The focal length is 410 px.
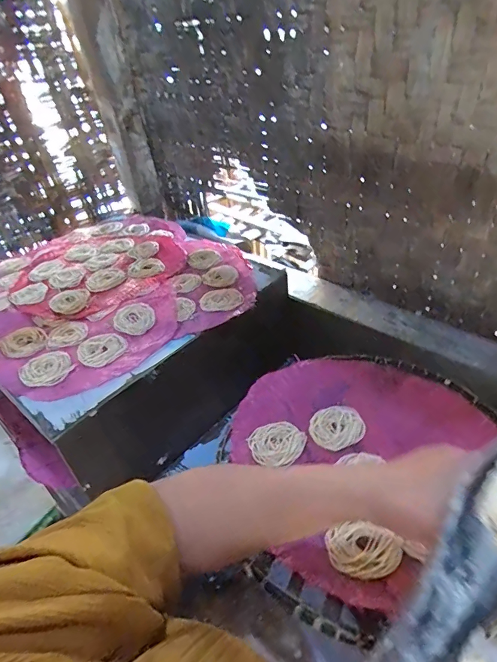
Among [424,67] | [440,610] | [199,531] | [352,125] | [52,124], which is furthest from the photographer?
[52,124]

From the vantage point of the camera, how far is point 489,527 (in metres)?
0.23

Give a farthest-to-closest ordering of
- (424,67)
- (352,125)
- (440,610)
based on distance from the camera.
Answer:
(352,125) > (424,67) > (440,610)

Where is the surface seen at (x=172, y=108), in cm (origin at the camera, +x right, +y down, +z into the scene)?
(-21.0, -61.9, 113.3)

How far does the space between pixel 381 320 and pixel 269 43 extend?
0.61 metres

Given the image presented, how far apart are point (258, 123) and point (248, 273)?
1.343 ft

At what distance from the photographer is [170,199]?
1.37 metres

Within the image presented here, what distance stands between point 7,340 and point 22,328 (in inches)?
1.35

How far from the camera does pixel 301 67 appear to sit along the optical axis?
0.80m

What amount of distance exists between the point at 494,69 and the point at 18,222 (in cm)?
121.9

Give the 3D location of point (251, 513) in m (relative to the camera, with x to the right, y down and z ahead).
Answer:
(0.003, 0.143, 0.320)

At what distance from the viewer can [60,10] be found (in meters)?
1.01

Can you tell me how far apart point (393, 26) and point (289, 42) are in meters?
0.22

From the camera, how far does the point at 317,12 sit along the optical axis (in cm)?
72.0

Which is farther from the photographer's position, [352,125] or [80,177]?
[80,177]

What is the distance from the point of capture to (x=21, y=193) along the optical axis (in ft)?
3.94

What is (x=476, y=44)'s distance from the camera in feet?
1.93

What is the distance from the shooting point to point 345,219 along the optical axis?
0.94 metres

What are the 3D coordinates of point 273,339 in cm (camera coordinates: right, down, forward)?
(5.5, 1.9, 90.1)

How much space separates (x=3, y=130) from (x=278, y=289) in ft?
2.90

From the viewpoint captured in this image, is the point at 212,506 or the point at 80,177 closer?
the point at 212,506

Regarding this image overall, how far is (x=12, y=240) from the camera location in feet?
4.00

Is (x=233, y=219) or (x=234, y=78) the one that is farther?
(x=233, y=219)
